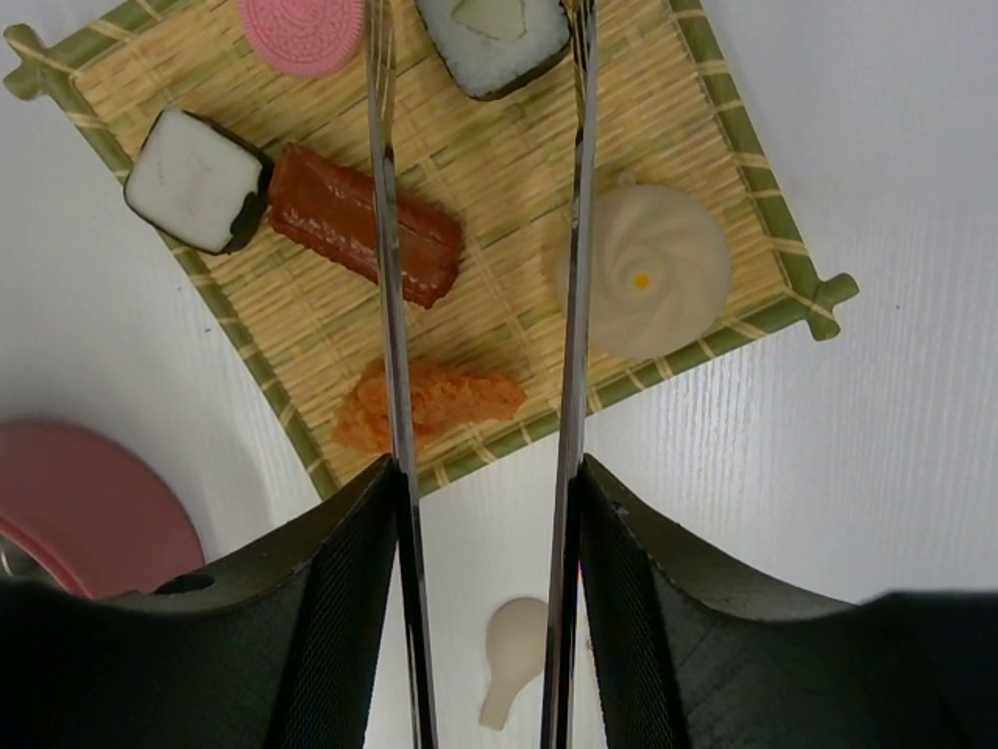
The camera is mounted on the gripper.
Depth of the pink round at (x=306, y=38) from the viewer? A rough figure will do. about 21 cm
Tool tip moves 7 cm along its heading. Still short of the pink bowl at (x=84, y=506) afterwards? nope
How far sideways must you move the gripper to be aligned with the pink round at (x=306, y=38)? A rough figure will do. 6 cm to the left
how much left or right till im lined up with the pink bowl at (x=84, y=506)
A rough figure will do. 16 cm to the left
